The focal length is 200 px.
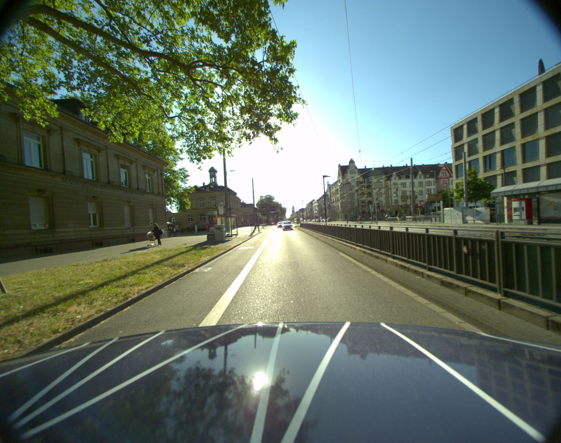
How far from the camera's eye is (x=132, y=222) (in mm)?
19773

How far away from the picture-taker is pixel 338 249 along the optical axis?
32.1ft

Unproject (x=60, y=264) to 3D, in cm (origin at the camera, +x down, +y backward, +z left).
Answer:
(191, -916, 1029)

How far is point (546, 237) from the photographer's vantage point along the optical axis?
10.3 meters

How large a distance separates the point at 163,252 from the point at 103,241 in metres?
8.88

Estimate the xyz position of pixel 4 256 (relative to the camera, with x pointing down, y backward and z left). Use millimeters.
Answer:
(1760, -10528, 14805)

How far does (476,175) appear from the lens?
2988 cm

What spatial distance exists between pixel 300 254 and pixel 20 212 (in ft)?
52.9

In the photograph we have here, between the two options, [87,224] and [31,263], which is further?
[87,224]

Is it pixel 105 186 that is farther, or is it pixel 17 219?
pixel 105 186

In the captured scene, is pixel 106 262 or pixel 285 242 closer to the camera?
pixel 106 262

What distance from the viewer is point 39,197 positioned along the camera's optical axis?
484 inches

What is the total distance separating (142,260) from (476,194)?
41.3m

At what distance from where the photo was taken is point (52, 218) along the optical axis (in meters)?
12.9

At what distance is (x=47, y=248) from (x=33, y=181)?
4.16 m

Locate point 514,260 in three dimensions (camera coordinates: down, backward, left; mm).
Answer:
(481, -2610, -3089)

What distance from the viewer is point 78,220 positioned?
568 inches

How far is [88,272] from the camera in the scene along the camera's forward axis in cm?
729

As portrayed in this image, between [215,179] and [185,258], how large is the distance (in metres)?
57.6

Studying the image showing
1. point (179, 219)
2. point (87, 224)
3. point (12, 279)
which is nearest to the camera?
point (12, 279)

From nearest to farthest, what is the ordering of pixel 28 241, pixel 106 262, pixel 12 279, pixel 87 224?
pixel 12 279 → pixel 106 262 → pixel 28 241 → pixel 87 224

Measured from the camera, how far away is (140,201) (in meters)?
20.8

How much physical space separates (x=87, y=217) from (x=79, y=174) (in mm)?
3287
